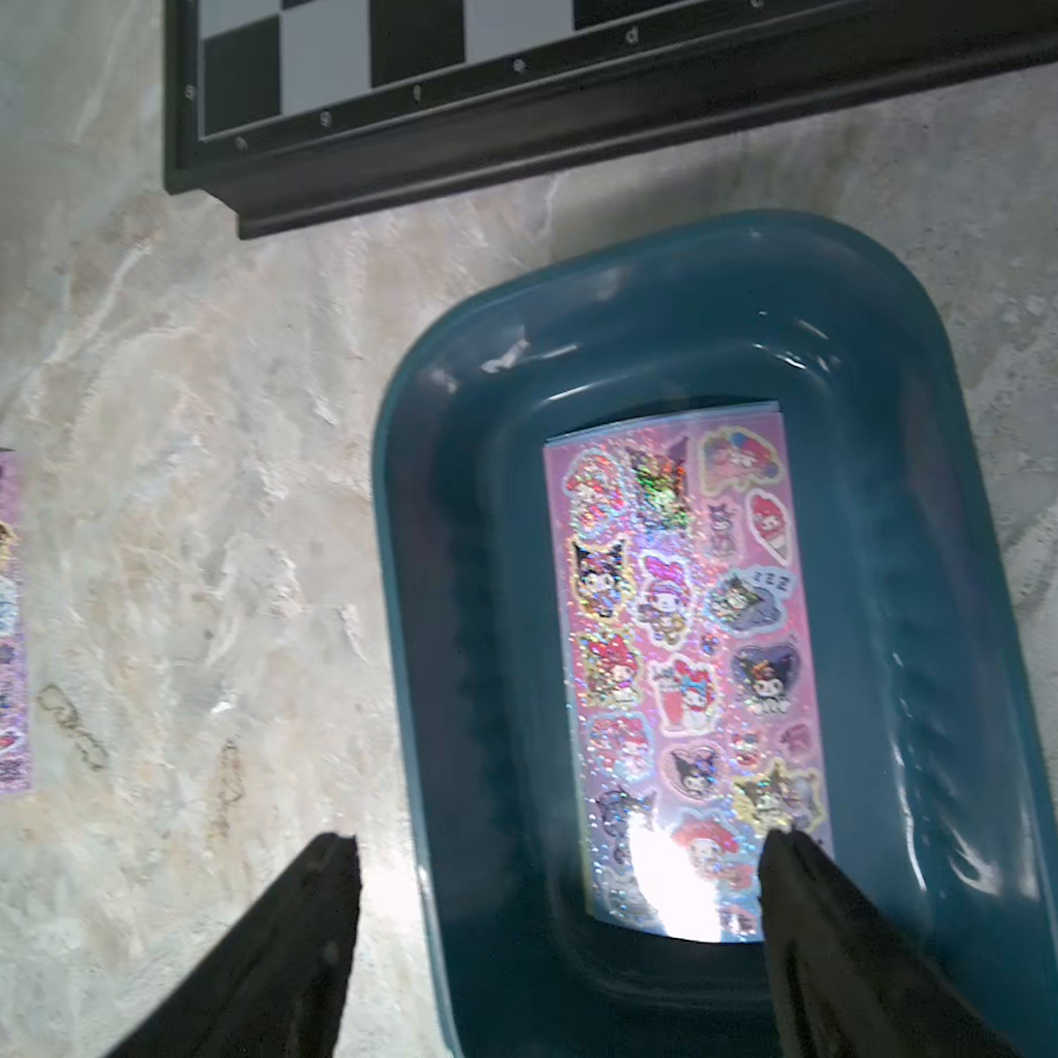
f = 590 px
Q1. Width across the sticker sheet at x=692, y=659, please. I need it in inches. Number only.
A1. 3.4

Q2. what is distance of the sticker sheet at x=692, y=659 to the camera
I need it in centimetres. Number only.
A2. 21.2

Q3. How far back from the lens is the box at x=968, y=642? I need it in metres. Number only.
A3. 0.161

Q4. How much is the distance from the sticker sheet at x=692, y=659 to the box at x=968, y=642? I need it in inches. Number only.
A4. 3.2

